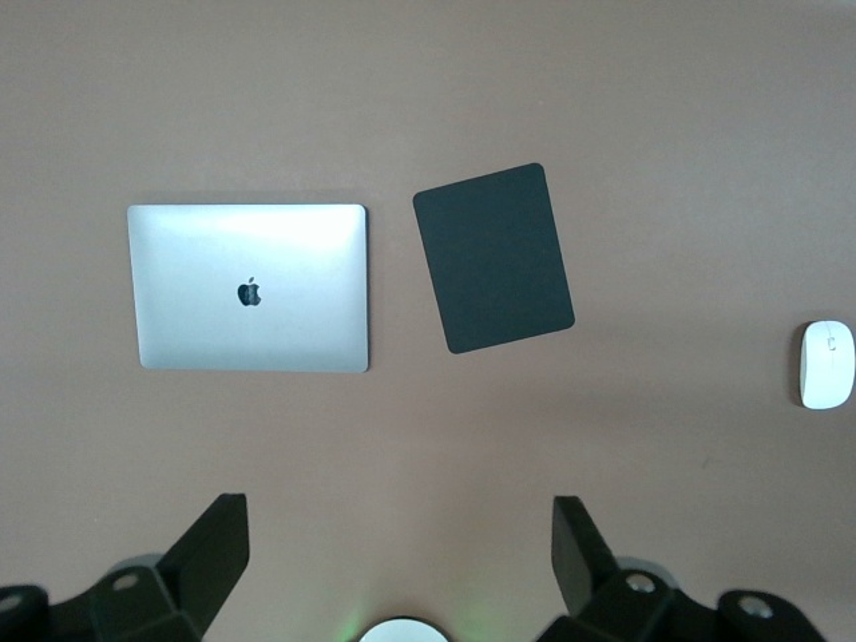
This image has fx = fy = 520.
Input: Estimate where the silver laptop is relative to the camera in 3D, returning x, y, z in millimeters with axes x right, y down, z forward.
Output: (-237, -51, 657)
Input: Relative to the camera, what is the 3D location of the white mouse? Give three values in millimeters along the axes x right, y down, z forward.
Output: (483, 51, 628)
